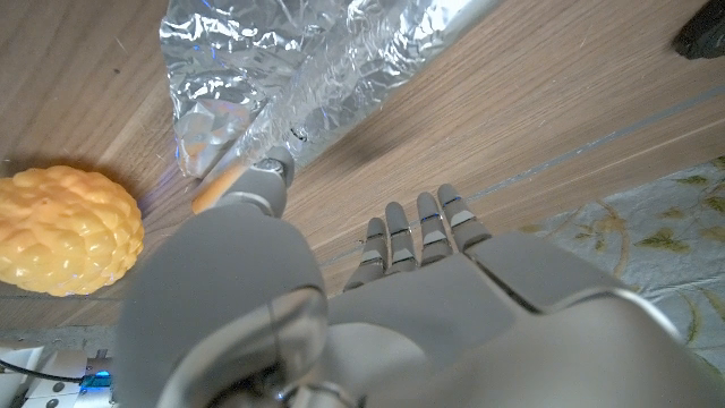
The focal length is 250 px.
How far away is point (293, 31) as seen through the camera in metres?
0.146

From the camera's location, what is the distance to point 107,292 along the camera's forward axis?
0.438 m

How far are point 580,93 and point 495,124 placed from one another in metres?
0.077

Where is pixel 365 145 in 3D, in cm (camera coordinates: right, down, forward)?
(0.8, -5.7, 24.4)

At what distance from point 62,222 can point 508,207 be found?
550 millimetres

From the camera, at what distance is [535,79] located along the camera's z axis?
21.4 cm

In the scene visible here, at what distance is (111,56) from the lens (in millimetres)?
144

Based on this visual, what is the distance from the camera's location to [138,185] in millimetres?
233

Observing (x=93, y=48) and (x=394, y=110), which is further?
(x=394, y=110)

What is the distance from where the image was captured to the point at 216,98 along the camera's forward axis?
16.8 cm

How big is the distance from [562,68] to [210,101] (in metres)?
0.274

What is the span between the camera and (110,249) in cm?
19.1

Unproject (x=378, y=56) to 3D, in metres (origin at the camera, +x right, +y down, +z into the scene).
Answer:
(0.011, -0.071, 0.126)

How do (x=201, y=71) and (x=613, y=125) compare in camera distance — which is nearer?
(x=201, y=71)

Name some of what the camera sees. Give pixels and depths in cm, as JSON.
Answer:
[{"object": "ball", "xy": [62, 227], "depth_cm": 17.0}, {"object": "foil", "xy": [317, 68], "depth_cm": 14.1}]

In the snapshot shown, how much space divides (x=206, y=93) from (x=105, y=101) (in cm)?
6.6

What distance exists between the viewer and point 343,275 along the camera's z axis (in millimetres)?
645

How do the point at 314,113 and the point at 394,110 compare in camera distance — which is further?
the point at 394,110
